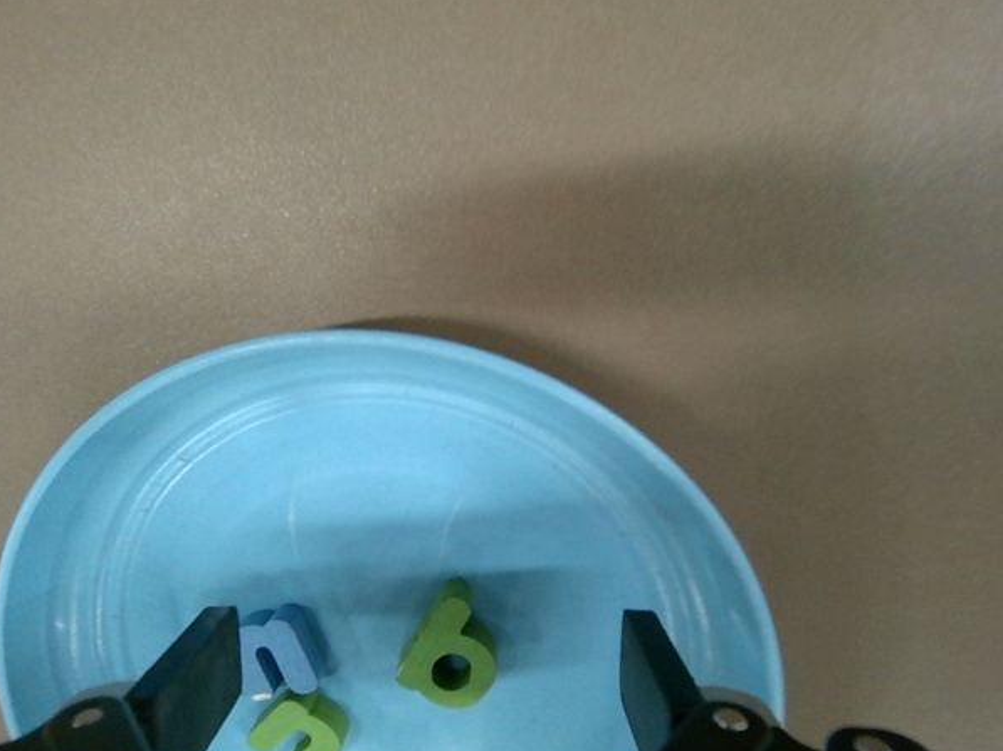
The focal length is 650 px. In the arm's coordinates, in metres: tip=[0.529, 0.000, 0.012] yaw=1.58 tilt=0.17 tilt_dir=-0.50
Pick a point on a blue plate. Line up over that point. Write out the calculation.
Blue plate: at (348, 446)
Going straight down, the gripper lands at: (433, 632)
Gap right in the picture ≈ -0.022 m
Gap up in the picture ≈ 0.049 m
Picture right, in the arm's axes = (cos(yaw), sin(yaw)) = (cos(1.58), sin(1.58)) = (-0.009, 1.000)
Picture up, in the arm's axes = (-sin(yaw), cos(yaw)) = (-1.000, -0.009)
Move = gap right × picture right + gap up × picture up = -0.022 × (-0.009, 1.000) + 0.049 × (-1.000, -0.009) = (-0.049, -0.022) m
New position = tip + move = (0.529, 0.000) + (-0.049, -0.022) = (0.480, -0.022) m
Length of the move = √((-0.049)² + (-0.022)²) = 0.054 m
Lined up already (within 0.02 m)? 0.054 ≥ 0.02, so no
